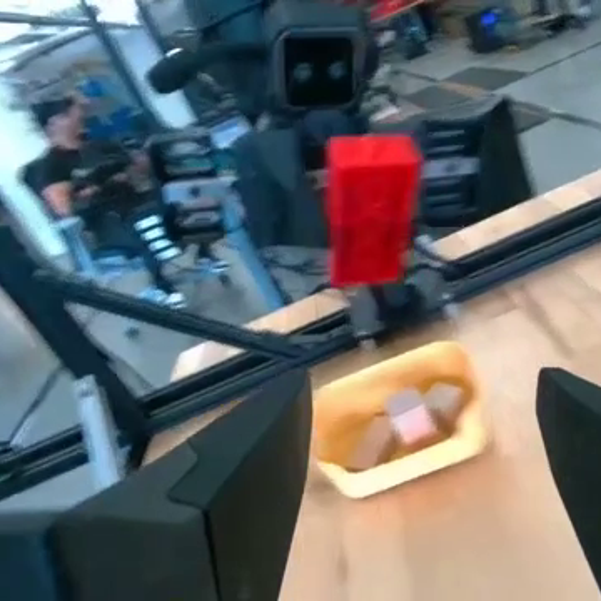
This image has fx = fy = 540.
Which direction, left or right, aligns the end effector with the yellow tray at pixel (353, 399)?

left

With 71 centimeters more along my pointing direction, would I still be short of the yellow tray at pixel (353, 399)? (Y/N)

N

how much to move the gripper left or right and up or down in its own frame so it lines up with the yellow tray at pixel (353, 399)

left: 3.8 centimeters, down: 21.3 centimeters

